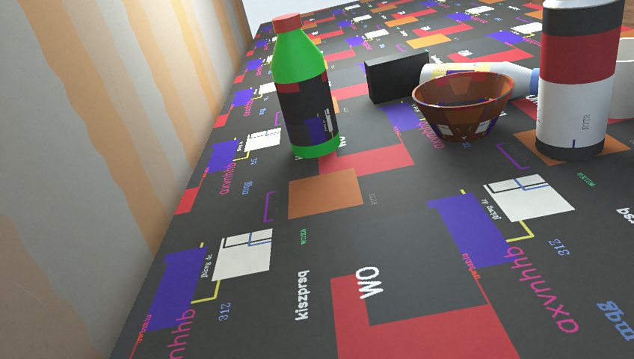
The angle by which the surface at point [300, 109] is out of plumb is 0 degrees.
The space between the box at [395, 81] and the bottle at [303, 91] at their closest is 97 millimetres.
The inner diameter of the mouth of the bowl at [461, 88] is 95 millimetres.
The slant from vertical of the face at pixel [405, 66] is 0 degrees.
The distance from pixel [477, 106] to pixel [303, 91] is 173 millimetres.
